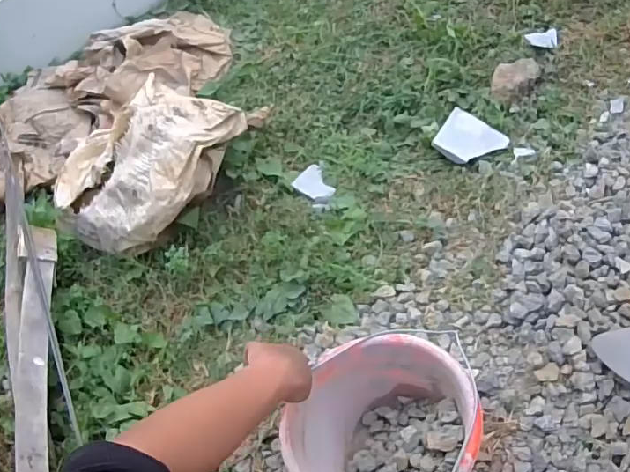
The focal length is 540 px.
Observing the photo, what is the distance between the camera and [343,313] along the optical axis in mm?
926

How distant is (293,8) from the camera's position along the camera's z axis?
153.7cm

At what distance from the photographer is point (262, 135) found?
118.3 cm

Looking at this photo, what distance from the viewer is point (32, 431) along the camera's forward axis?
76.0cm

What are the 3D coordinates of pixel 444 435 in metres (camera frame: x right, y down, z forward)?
(0.149, 0.243, 0.606)

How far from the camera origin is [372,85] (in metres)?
1.218

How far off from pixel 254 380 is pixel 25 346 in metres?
0.613

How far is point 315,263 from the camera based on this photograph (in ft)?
3.188

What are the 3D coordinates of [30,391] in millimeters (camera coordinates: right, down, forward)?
(-500, 280, 826)

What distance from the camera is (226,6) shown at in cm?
170.4

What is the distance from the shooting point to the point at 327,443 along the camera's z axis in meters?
0.719

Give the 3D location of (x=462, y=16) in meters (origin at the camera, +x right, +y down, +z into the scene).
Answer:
(0.365, -0.548, 1.242)

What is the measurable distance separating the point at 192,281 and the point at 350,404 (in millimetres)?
432

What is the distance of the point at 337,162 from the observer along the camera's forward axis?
114.7cm
